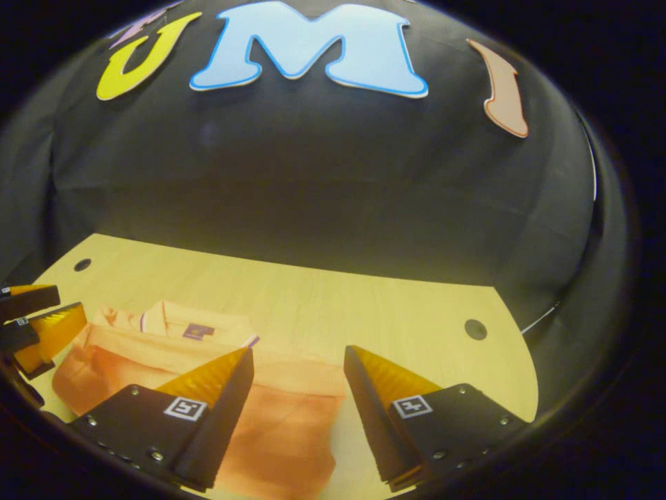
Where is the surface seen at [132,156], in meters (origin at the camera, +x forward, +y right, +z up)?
(0.286, -0.417, 0.242)

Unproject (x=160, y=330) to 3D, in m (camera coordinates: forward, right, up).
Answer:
(0.205, -0.220, -0.121)

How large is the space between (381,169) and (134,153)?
0.506m

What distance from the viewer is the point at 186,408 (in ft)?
0.168

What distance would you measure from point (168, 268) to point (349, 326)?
1.130 feet

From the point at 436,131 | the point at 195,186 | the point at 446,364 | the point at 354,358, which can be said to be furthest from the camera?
the point at 195,186

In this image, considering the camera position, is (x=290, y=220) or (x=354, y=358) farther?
(x=290, y=220)

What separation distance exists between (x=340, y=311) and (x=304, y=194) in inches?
8.65

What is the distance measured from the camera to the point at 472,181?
1.084 feet

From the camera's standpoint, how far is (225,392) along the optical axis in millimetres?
79

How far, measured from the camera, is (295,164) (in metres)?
0.330

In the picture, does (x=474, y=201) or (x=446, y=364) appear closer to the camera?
(x=446, y=364)

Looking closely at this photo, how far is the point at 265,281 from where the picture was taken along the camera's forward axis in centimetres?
35.7

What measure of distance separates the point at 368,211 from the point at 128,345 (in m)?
0.434

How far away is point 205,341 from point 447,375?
329mm

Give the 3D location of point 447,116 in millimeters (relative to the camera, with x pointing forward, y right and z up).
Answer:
(272, 207, 254)

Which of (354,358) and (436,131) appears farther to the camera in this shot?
(436,131)

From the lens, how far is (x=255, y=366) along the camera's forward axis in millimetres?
205

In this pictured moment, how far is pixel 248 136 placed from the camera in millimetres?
301

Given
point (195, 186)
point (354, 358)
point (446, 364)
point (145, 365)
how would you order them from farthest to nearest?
point (195, 186) → point (446, 364) → point (145, 365) → point (354, 358)

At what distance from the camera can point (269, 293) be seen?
33.3 cm

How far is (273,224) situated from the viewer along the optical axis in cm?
38.4

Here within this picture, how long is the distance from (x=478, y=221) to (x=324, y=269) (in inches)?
13.11
